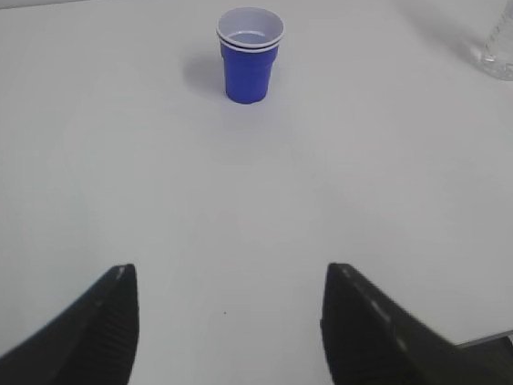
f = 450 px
Question: In this image, is the cup seen at (251, 33) narrower than 10 cm? Reply YES or NO.
Answer: YES

Question: wondering how long the cup seen at (251, 33) is
Answer: about 10 cm

